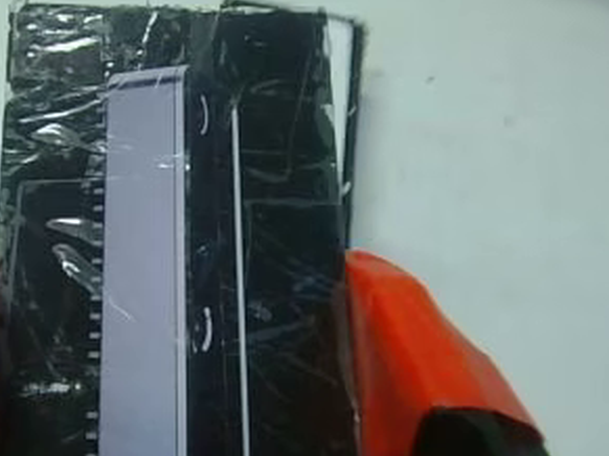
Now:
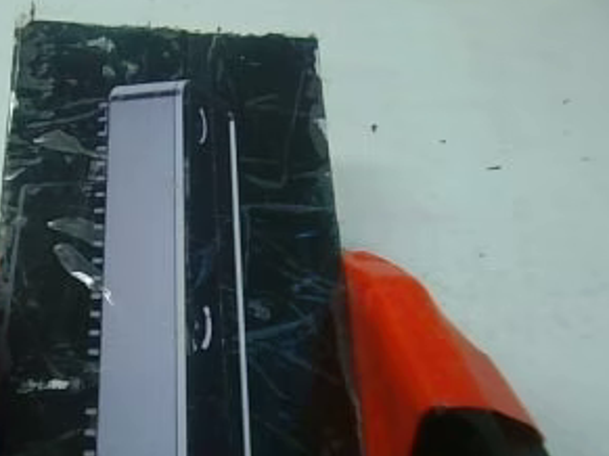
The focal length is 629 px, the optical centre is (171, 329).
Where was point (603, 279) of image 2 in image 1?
[561, 200]
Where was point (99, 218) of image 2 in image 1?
moved
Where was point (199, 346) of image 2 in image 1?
moved
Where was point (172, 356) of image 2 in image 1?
moved
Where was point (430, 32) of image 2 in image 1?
[491, 24]
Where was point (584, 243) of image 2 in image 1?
[556, 177]
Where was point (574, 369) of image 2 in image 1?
[523, 244]
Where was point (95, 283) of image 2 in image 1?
moved
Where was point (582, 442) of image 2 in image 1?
[514, 283]
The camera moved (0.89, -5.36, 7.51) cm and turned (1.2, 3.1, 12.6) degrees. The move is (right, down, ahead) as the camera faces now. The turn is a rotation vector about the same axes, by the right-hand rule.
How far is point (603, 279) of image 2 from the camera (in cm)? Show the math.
In image 1: (561, 200)
Lens distortion: small
Corrected for the turn = (561, 200) rotated by (-1.2, -3.1, -12.6) degrees = (479, 142)
Parallax in y = 142 - 279 = -137 px
Pixels from centre = 142 - 329 = -187 px
Depth = (focal length * move down - pixels from centre * move ahead) / parallax = (629 * (-5.36) - (-187) * 7.51) / (-137) = (-3371.44 - (-1404.37)) / (-137) = -1967.07 / (-137) = 14.4 cm
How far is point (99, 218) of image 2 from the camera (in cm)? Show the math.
In image 1: it moved, so can't triangulate
Depth ~ 11.3 cm
